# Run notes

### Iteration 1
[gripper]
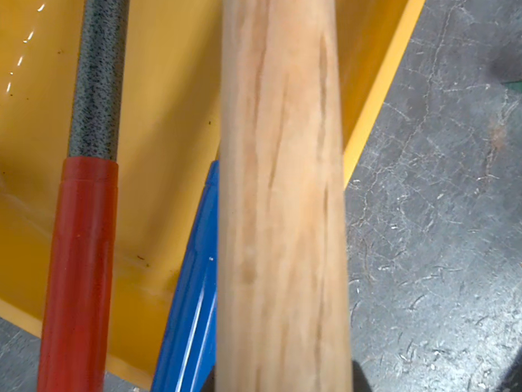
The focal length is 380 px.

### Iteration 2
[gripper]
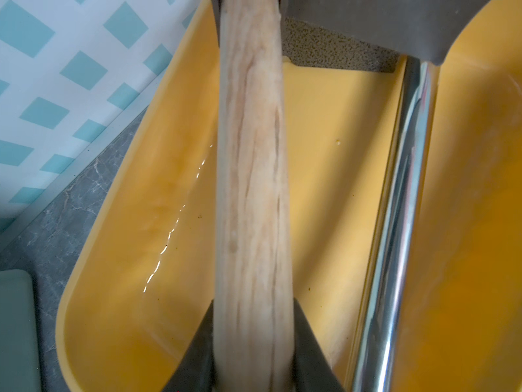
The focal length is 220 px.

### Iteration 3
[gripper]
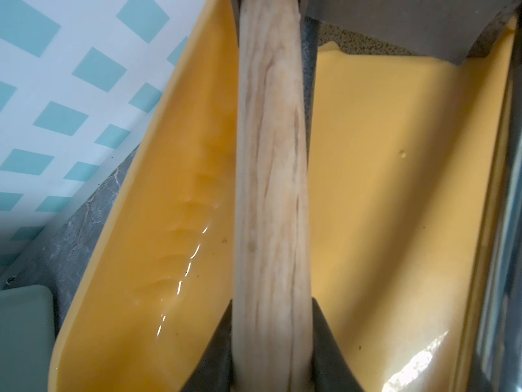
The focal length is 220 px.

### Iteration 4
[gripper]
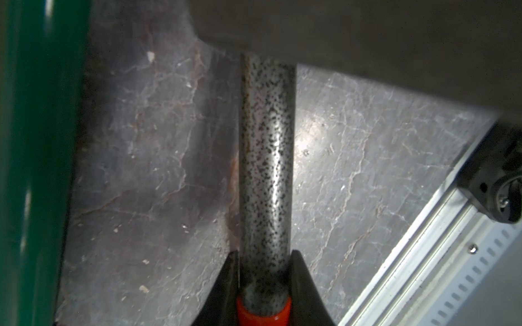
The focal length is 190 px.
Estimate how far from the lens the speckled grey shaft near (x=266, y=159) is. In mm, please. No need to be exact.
70
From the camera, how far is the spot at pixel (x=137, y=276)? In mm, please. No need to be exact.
120
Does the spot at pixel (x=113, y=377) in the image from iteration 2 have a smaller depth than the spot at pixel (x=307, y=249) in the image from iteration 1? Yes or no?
No
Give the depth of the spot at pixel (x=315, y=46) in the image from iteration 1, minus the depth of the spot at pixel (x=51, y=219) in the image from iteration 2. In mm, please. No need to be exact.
-178
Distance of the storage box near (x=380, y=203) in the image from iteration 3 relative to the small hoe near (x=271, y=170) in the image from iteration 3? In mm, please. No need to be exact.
104
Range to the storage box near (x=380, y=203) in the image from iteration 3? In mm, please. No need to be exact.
138
